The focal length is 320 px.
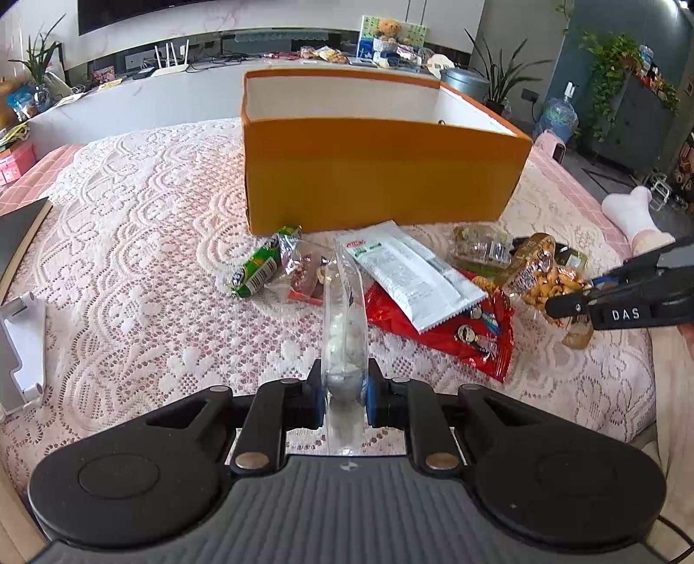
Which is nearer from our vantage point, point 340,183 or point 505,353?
point 505,353

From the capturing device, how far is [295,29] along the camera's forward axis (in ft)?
4.367

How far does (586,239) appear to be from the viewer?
0.381 meters

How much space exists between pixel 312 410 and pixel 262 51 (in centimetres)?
200.4

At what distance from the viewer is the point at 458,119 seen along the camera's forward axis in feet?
1.298

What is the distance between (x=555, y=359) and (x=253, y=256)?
10.74 inches

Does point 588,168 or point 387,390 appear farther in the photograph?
point 588,168

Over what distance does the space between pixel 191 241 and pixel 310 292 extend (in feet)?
0.456

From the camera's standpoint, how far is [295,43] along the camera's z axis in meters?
1.431

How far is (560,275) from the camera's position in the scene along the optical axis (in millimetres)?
220

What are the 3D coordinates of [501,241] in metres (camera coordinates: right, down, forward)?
(0.143, -0.047, 0.280)

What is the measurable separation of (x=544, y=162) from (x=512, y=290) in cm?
50.3

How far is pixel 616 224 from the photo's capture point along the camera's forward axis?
1.464ft

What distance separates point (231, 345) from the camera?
0.219m

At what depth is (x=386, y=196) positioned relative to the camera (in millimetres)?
293

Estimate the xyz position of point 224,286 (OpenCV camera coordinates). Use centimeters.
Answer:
(-10.3, -0.4, 25.1)

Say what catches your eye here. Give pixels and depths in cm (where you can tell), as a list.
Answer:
- white stand (22,347)
- white sock (633,217)
- open orange box (381,173): 27.2 cm
- green-labelled bag (260,273): 24.2 cm
- dark board (17,234)

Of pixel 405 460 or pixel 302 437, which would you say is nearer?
pixel 405 460
